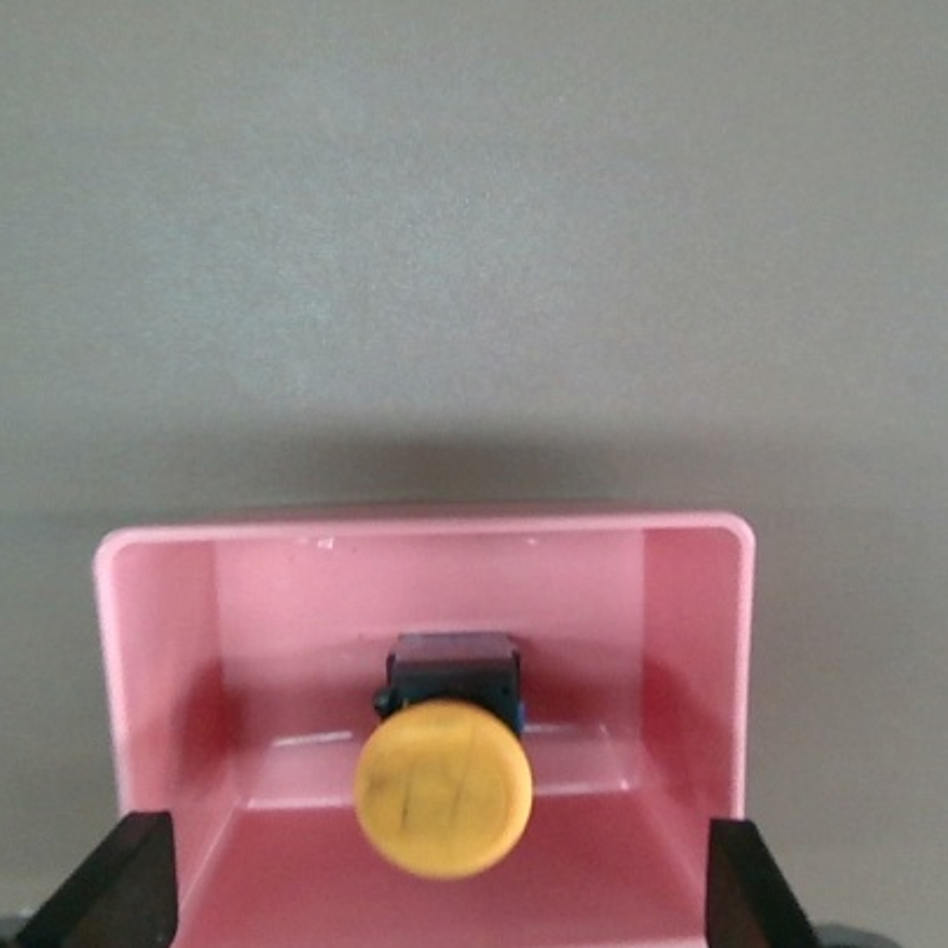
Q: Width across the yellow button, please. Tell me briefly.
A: To grasp the yellow button, the gripper must open about 3.8 cm.
